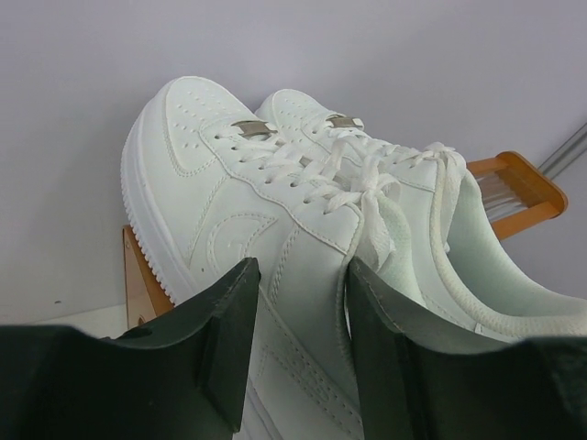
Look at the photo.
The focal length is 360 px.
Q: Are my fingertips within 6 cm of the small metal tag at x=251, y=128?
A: no
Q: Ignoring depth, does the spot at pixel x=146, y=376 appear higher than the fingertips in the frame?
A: no
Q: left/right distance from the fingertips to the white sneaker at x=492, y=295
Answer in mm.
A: right by 108 mm
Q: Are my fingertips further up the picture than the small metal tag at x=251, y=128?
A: no
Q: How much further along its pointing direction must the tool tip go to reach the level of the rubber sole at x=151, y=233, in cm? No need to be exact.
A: 4 cm
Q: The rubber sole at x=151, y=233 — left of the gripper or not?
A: yes
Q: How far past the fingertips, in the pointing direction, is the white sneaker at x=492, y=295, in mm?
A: 16 mm
